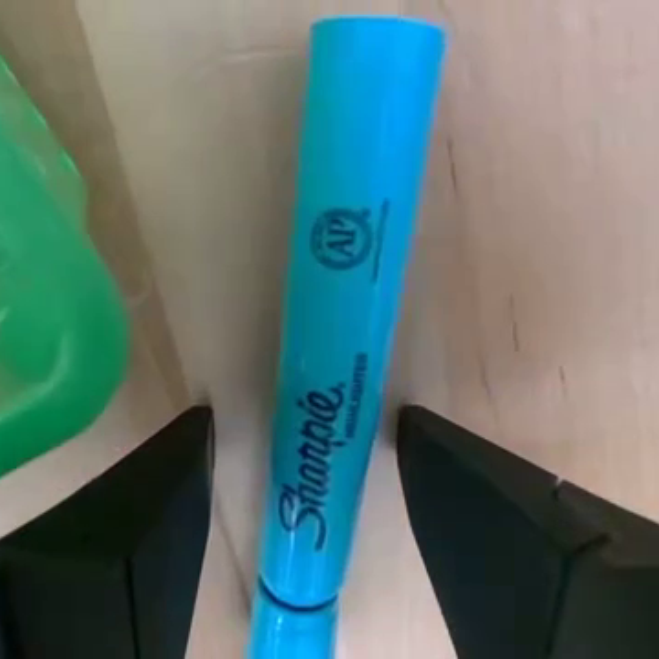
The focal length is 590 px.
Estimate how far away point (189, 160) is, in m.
0.093
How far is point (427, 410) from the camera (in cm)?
10.4
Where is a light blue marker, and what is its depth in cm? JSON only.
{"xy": [341, 348], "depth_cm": 8.6}
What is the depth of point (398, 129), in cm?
7.6
